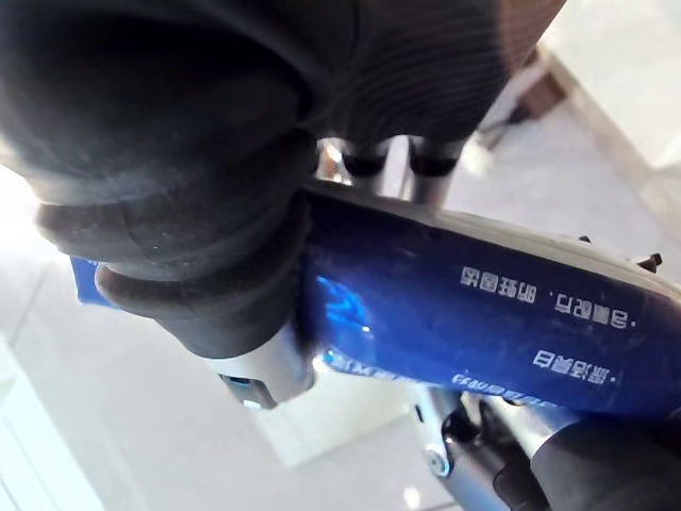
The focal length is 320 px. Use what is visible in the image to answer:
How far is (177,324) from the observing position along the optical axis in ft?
0.230

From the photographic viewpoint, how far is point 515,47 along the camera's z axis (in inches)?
2.49

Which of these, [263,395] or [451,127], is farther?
[263,395]

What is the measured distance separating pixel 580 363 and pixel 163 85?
0.110 metres

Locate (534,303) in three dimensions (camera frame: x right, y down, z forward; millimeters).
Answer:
(53, 9, 84)

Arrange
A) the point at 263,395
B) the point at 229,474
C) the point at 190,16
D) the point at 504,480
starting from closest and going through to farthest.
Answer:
the point at 190,16
the point at 263,395
the point at 504,480
the point at 229,474

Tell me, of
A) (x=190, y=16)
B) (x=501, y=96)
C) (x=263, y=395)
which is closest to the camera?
(x=190, y=16)

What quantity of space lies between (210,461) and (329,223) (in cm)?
88.1

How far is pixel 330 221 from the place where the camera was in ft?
0.282

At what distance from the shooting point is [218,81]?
0.041 metres

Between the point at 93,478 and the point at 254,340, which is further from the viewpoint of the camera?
the point at 93,478

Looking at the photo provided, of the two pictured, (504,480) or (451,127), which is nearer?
(451,127)

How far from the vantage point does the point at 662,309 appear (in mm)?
91

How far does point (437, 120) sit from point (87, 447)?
115.7cm

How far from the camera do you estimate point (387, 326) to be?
0.284ft

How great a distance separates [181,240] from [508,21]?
2.74 inches

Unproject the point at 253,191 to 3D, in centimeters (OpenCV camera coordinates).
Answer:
(-1.3, -1.3, 5.4)

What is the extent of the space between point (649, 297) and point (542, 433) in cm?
8.5

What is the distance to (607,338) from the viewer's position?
0.085 m

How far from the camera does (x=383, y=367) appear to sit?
9.6cm

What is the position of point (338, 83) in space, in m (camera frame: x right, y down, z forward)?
(0.001, -0.035, 0.060)

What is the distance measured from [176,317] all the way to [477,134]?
0.615 m

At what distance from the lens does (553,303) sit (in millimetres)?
84
